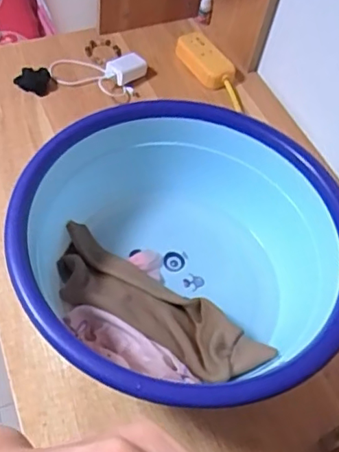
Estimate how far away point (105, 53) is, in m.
0.995
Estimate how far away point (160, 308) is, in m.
0.637
